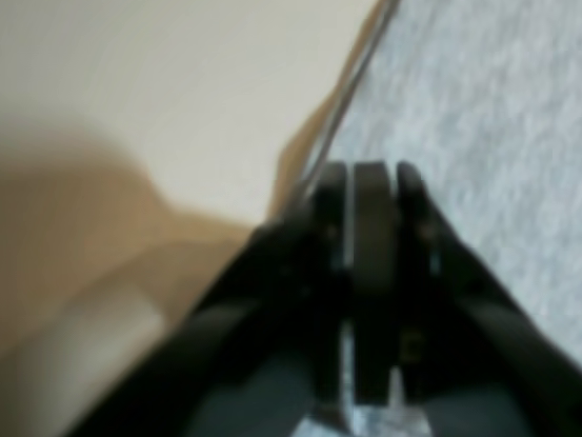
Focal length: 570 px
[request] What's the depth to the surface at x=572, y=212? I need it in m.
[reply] 0.188 metres.
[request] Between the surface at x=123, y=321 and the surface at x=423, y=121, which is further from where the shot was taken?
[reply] The surface at x=423, y=121.
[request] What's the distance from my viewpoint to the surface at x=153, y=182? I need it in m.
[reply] 0.173 metres.
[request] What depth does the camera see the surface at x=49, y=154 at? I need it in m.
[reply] 0.172 metres.
